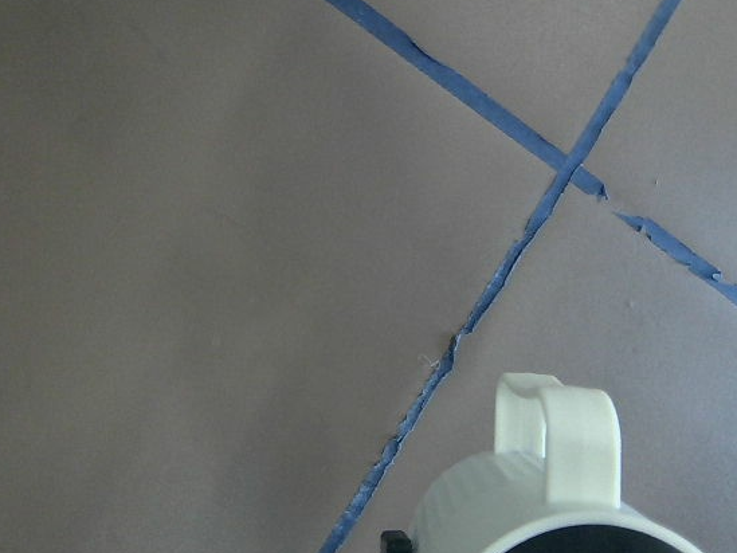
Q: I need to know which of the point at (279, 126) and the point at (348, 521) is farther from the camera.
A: the point at (348, 521)
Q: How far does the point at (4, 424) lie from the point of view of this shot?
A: 289 mm
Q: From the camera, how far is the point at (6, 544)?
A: 300 mm
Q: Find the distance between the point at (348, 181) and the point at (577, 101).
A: 129 mm
